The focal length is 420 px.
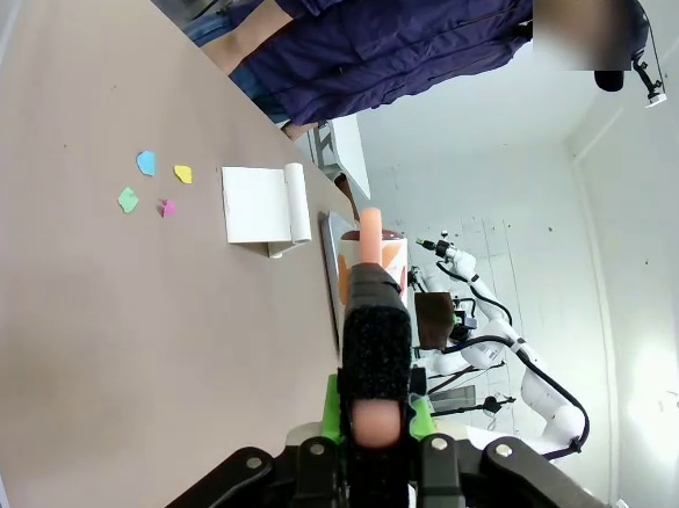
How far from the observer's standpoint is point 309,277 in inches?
30.26

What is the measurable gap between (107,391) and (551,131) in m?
4.00

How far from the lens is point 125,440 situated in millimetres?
284

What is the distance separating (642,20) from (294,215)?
90.9 cm

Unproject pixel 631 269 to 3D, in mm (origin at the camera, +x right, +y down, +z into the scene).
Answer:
(2441, 121, 2934)

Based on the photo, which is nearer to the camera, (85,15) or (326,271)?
(85,15)

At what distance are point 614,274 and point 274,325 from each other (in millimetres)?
3659

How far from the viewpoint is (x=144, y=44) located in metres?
0.38

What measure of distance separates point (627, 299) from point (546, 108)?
1.79m

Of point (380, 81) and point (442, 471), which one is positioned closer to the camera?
point (442, 471)

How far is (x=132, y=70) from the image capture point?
0.36m

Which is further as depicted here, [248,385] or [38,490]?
[248,385]

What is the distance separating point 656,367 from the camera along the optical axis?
2.63 meters

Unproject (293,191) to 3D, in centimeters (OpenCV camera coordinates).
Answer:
(-6.2, -8.3, 55.6)

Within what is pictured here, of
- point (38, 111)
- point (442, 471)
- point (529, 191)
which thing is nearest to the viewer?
point (442, 471)

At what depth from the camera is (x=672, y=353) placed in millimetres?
2416

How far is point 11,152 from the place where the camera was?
0.22 metres

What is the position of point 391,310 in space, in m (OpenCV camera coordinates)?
(0.014, 0.015, 0.110)

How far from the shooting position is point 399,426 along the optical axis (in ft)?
0.35

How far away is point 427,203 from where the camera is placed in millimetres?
3846

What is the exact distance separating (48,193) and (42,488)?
8.18 inches

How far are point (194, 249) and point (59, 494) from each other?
28.6 cm

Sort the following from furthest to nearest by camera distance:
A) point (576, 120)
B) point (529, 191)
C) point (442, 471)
point (529, 191) → point (576, 120) → point (442, 471)
